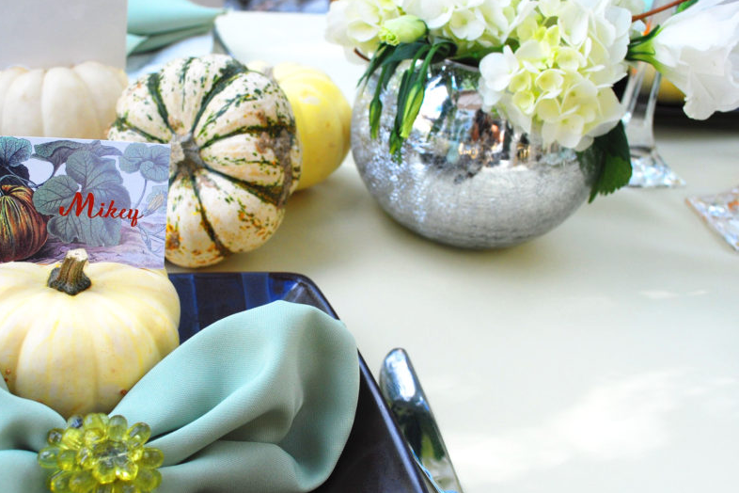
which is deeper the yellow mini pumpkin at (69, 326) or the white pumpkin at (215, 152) The white pumpkin is more distant.
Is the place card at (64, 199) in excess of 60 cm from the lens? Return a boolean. false
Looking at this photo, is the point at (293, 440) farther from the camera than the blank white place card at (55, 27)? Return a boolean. false
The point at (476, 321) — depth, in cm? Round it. It's 56 cm away.
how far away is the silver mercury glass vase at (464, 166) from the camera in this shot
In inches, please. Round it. Its depth is about 22 in.
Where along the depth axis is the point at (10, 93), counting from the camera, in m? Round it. About 0.64 m.
